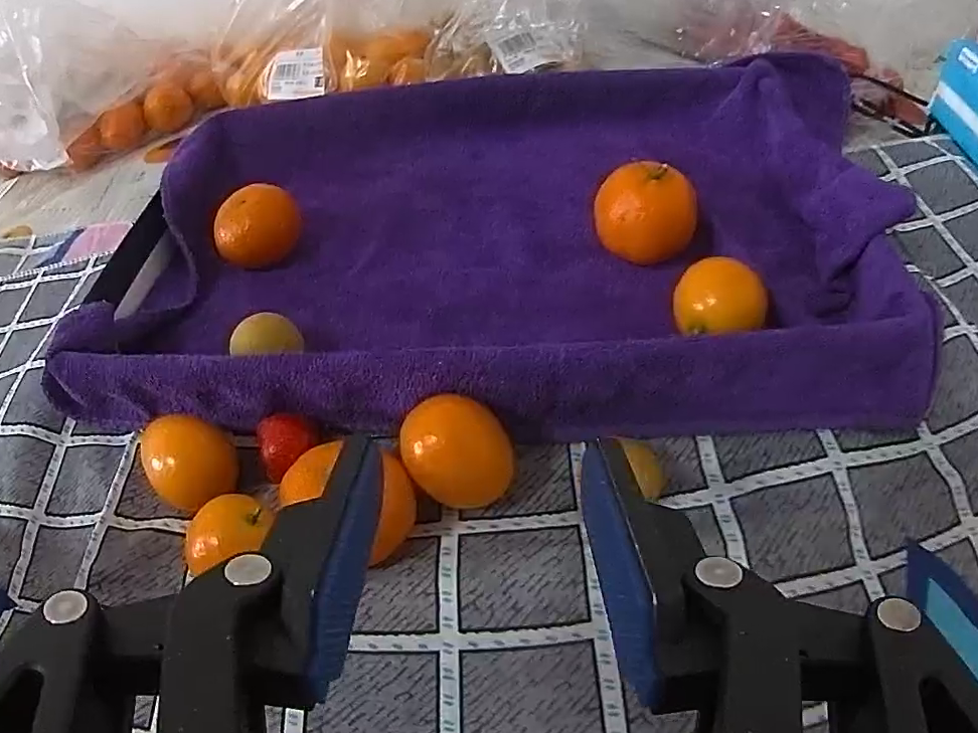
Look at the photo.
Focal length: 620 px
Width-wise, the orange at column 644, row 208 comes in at 41 mm.
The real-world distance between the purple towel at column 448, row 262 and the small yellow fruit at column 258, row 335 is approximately 89 mm.
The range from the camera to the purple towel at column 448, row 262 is 265 mm.
